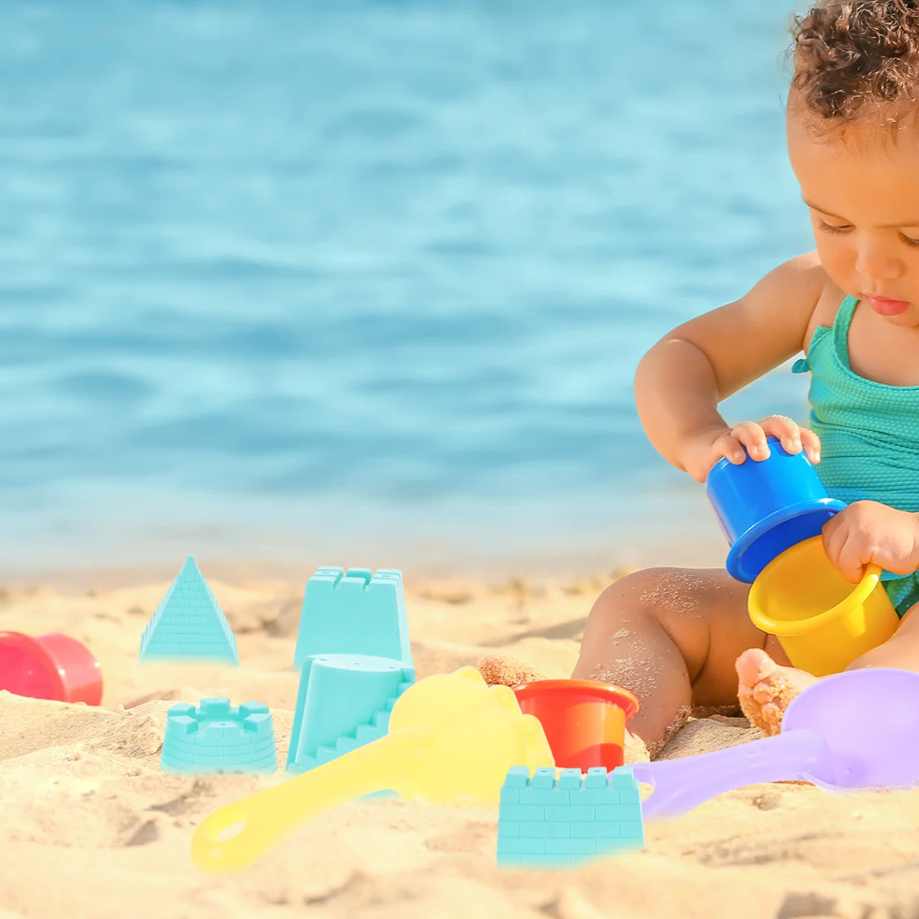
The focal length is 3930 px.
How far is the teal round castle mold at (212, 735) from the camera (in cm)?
185.1
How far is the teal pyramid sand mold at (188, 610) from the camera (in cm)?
216.7
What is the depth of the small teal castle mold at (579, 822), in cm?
169.0
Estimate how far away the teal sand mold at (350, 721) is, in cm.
185.8
